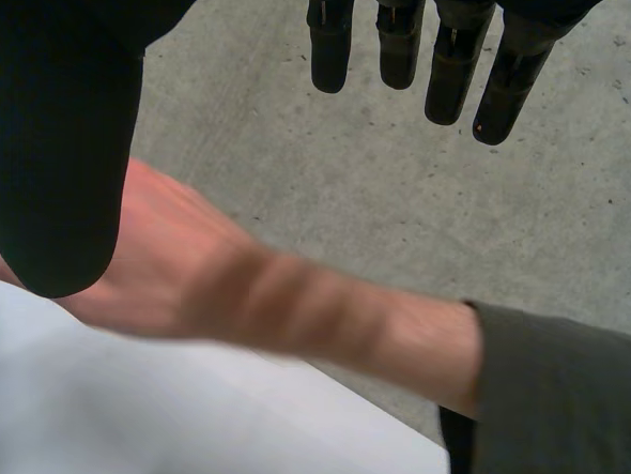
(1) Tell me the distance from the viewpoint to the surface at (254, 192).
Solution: 695 mm
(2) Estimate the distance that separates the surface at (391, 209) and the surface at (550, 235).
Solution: 239 mm
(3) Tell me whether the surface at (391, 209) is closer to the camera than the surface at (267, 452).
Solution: no
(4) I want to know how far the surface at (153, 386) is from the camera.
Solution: 495 mm
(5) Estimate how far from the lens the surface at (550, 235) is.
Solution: 630 mm
